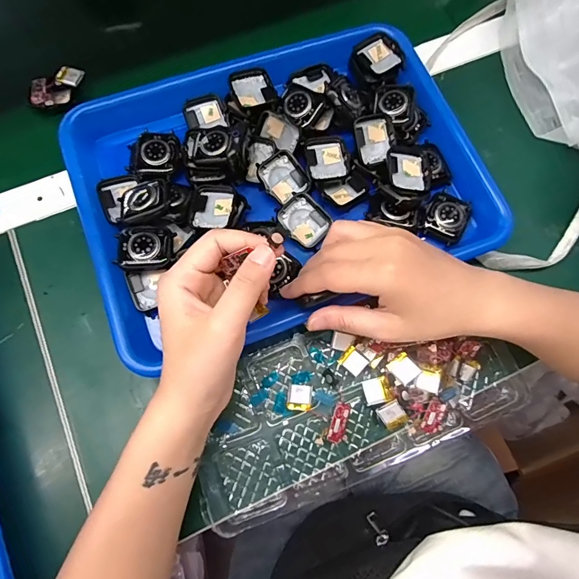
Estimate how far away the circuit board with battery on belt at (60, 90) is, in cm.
38.6
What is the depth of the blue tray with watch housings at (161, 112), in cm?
34.1
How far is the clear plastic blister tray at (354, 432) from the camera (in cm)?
30.8
